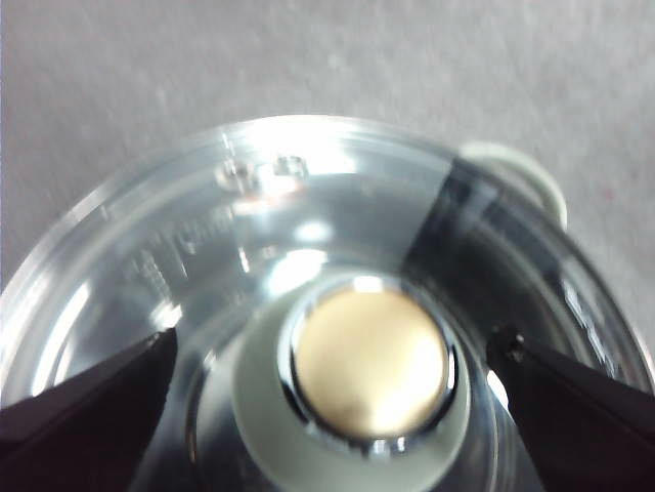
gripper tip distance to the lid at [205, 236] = 12.0 cm
